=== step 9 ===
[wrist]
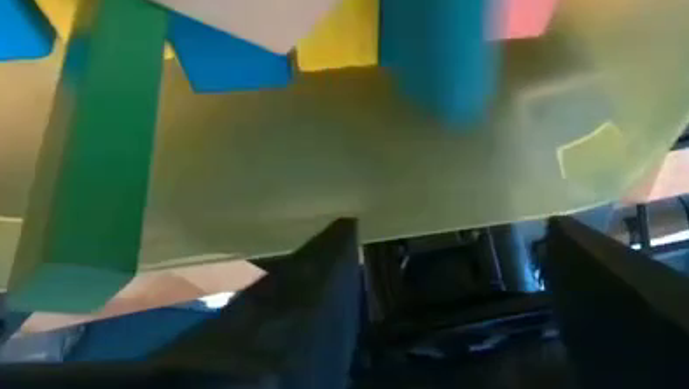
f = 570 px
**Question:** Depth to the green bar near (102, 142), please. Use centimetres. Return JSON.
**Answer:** {"result_cm": 10.9}

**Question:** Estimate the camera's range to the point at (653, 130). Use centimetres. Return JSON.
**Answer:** {"result_cm": 13.2}

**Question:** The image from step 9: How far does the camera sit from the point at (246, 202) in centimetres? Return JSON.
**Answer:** {"result_cm": 17.6}

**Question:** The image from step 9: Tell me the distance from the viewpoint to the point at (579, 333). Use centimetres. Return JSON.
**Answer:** {"result_cm": 9.2}

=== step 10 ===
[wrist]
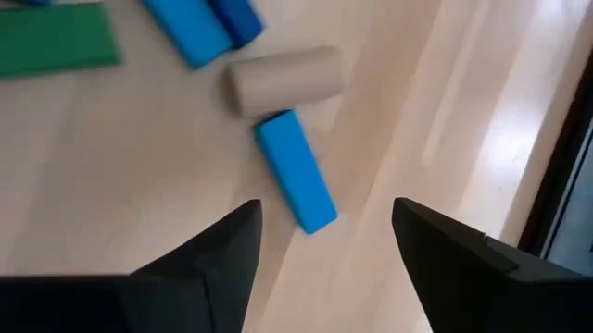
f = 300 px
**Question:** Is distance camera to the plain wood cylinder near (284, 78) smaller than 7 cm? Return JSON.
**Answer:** {"result": false}

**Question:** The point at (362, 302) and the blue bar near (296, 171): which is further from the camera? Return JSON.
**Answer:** {"result": "point at (362, 302)"}

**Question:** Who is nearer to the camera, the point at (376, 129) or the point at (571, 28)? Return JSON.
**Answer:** {"result": "point at (376, 129)"}

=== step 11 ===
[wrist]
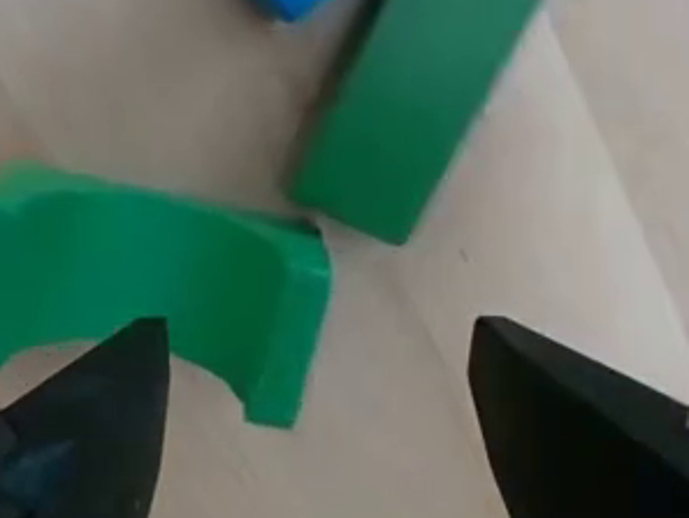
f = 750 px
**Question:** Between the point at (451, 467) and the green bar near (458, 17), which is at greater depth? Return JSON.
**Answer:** {"result": "point at (451, 467)"}

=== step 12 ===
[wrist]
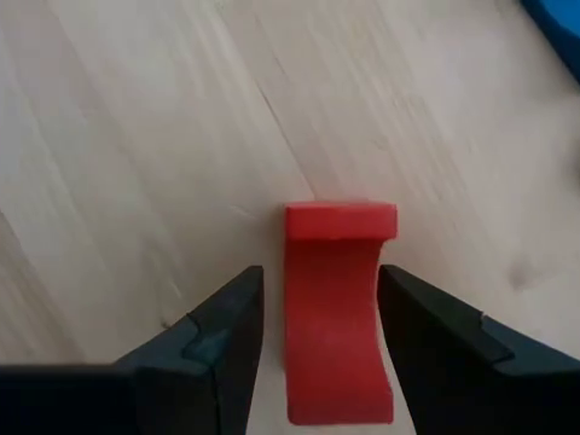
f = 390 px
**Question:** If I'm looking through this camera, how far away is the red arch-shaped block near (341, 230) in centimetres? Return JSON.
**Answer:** {"result_cm": 10.2}

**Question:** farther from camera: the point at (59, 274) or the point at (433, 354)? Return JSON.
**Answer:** {"result": "point at (59, 274)"}

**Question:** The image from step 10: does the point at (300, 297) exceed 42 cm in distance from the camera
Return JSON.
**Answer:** {"result": false}

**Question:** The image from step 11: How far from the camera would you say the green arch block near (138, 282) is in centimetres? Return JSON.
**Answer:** {"result_cm": 12.9}

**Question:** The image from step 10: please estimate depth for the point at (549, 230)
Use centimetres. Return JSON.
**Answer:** {"result_cm": 28.6}

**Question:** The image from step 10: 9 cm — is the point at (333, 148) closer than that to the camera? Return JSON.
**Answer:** {"result": false}

